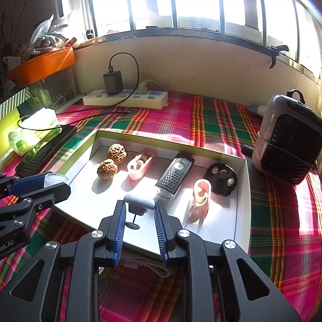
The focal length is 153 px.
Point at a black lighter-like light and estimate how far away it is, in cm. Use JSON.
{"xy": [174, 176], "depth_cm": 18.2}
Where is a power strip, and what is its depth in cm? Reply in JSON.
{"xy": [141, 100], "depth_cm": 36.1}
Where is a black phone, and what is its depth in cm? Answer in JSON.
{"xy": [45, 155], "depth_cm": 26.5}
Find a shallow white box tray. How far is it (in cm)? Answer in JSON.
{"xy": [242, 198], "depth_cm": 15.4}
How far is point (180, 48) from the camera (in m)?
0.340
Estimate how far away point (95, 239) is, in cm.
7.4
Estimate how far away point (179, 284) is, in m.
0.115
